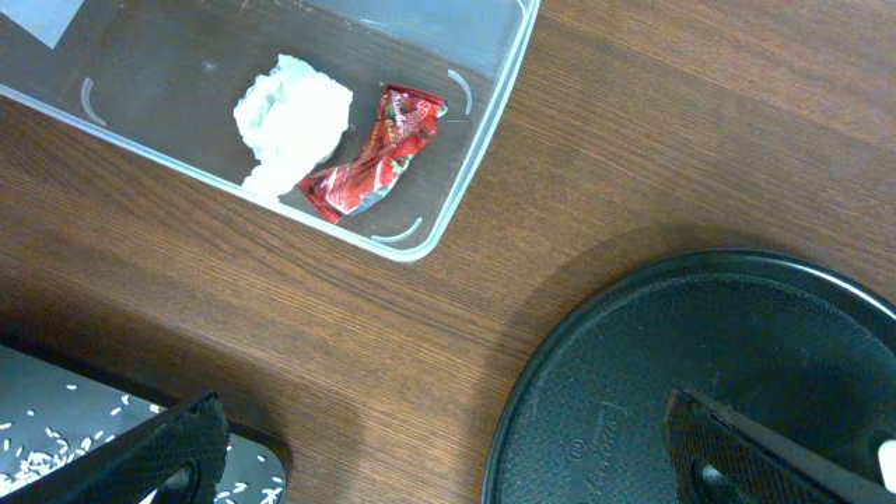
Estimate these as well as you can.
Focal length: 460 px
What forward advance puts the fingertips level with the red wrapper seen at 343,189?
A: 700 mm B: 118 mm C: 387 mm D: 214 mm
D
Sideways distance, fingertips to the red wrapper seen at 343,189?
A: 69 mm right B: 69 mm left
B
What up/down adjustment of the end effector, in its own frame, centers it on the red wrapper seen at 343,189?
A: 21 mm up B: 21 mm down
B
